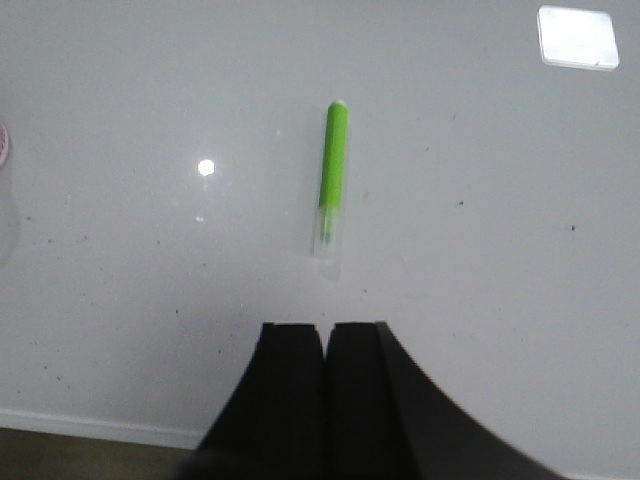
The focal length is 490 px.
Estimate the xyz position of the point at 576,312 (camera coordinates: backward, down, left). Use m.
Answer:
(-0.342, 0.058, -0.178)

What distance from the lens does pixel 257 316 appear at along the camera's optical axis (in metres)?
0.330

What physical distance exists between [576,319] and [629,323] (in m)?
0.036

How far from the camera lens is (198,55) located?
424 mm

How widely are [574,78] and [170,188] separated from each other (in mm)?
352

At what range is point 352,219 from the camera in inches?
14.30

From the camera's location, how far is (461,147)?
0.394 m

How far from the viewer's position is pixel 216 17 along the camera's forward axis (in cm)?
44.4

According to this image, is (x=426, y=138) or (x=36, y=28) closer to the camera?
(x=426, y=138)

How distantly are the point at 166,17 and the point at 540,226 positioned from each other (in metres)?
0.360

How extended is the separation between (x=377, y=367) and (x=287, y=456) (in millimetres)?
33

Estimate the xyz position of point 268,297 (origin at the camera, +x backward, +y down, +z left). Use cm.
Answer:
(-33.6, 4.7, 3.3)

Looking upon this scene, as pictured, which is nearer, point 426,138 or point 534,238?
point 534,238

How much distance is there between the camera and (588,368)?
326 mm

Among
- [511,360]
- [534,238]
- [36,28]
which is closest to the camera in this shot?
[511,360]

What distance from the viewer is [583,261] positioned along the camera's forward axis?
14.05 inches

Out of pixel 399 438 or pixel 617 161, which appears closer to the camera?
pixel 399 438

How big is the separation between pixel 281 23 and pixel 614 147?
0.299m

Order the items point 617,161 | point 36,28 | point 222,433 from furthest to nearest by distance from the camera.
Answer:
point 36,28 > point 617,161 > point 222,433

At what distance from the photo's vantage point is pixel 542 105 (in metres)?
0.415

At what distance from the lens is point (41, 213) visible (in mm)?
356

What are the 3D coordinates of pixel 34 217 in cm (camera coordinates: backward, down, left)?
(-35.4, -0.8, 20.2)

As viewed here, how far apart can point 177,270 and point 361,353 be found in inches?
10.17
